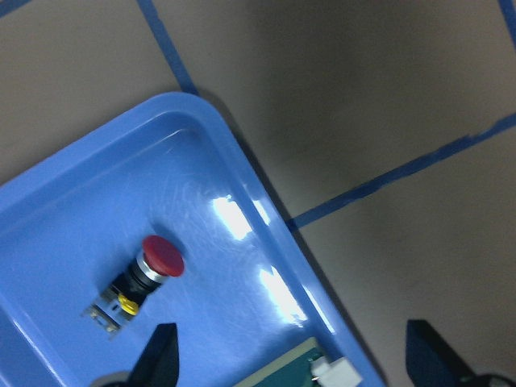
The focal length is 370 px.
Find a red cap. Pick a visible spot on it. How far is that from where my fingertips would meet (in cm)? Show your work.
Where the fingertips would meet: pixel (289, 329), depth ≈ 16.0 cm
Red cap: pixel (164, 258), depth ≈ 27.5 cm
Ahead = object depth - fingertip depth = 27.5 - 16.0 = 11.5 cm
Right of the fingertips ≈ -8.3 cm
Down from the fingertips ≈ -1.1 cm
Distance = √(ahead² + right² + down²) = √(11.5² + (-8.3)² + (-1.1)²) = 14.2 cm
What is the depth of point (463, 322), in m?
0.318
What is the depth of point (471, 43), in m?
0.278
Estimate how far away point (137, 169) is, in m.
0.291
